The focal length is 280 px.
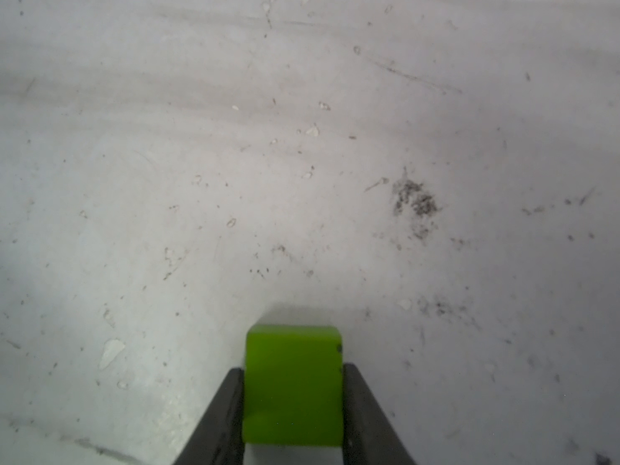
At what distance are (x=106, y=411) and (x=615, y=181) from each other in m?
0.200

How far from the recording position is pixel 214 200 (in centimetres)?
10.5

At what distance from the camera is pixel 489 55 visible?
116mm

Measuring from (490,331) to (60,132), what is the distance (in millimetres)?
177

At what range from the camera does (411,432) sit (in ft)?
0.332

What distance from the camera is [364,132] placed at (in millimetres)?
111

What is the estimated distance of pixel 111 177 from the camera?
10.4 cm

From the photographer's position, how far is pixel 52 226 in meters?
0.101

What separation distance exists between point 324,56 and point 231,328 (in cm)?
10.6

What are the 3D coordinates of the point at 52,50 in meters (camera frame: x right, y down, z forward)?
(-0.109, -0.072, 0.108)

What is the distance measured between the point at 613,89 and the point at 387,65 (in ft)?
0.288

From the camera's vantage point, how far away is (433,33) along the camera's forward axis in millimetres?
116

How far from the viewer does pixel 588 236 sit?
111 millimetres

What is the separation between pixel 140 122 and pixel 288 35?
69 mm

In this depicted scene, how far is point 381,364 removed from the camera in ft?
0.338

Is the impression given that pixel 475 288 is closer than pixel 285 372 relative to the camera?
No

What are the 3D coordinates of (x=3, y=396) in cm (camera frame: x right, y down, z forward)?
(-10.9, 5.5, 9.5)

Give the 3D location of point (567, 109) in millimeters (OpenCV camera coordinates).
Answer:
(99, -45, 115)

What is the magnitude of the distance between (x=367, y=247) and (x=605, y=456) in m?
0.098

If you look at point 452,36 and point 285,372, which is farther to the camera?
point 452,36

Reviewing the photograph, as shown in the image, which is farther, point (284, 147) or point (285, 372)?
point (284, 147)
